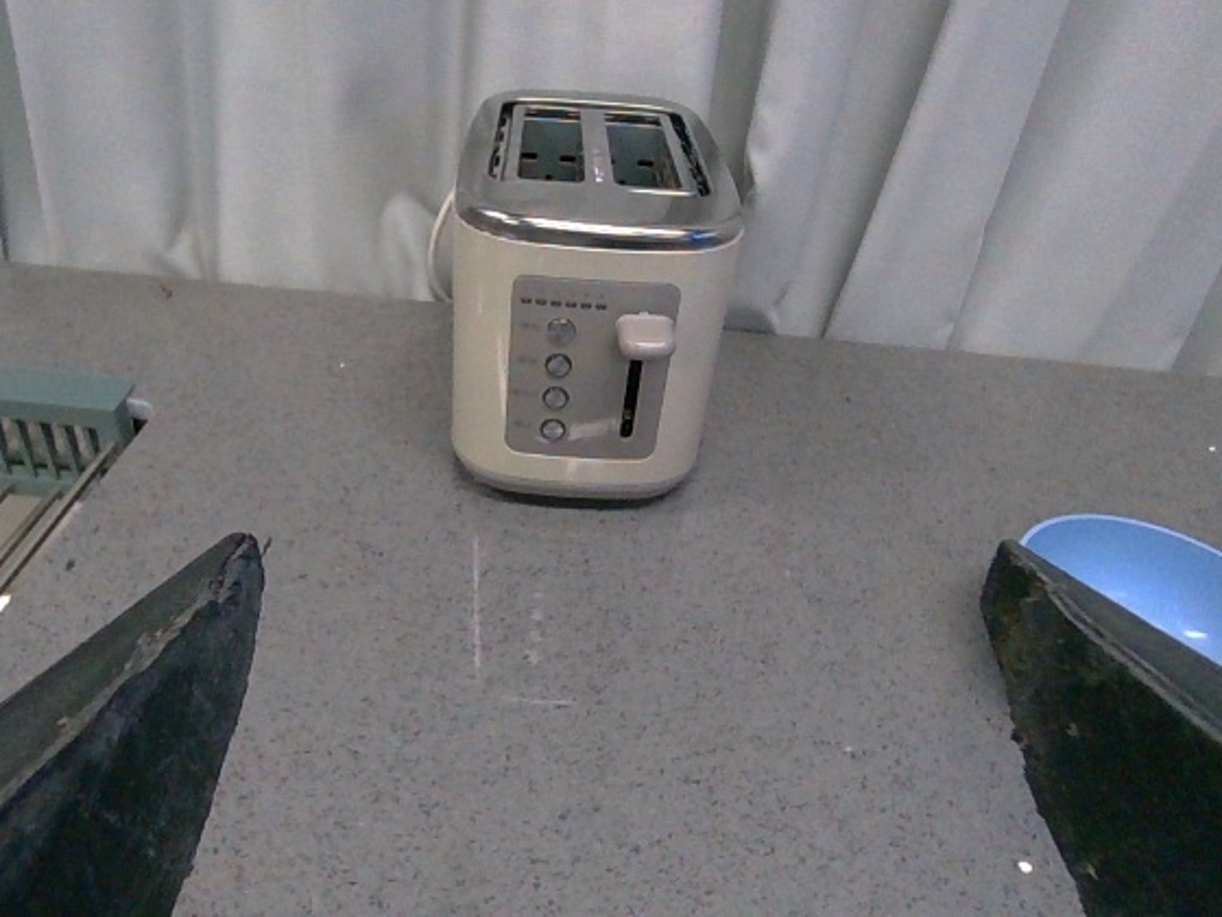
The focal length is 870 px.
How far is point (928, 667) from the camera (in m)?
0.438
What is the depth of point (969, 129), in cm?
60.2
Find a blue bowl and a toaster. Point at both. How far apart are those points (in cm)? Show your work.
Blue bowl: pixel (1172, 579), depth ≈ 45.1 cm
Toaster: pixel (581, 315), depth ≈ 43.7 cm
Difference across the image ≈ 33.9 cm
Depth difference = 45.1 − 43.7 = 1.4 cm
Straight-line distance = √(difference across the image² + depth difference²) = √(33.9² + 1.4²) = 33.9 cm
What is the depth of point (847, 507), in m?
0.541
